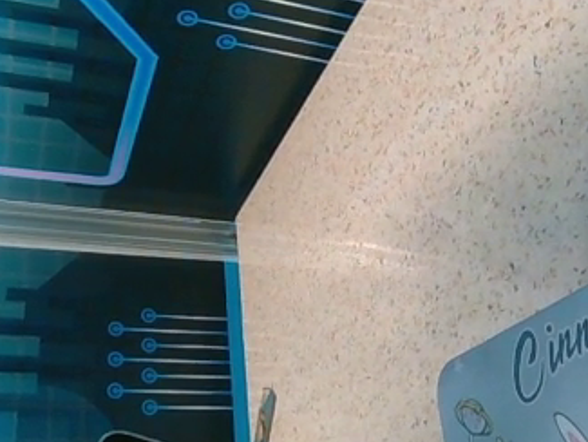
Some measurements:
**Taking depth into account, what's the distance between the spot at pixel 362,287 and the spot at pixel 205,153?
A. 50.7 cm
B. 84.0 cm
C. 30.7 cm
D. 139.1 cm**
C.

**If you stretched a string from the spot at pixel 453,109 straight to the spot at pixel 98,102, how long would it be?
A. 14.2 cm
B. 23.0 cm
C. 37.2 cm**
C.

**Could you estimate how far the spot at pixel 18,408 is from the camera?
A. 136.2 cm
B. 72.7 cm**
B.

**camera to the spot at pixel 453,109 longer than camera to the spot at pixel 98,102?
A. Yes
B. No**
B.

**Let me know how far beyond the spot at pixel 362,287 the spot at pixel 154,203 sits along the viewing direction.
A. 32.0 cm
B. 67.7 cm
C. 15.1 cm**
A.

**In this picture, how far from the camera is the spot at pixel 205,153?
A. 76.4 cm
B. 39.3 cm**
A.

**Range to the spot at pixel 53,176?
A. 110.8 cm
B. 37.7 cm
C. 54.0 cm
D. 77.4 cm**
D.

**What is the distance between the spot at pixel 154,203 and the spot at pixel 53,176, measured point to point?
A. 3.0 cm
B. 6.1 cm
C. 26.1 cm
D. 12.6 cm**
D.

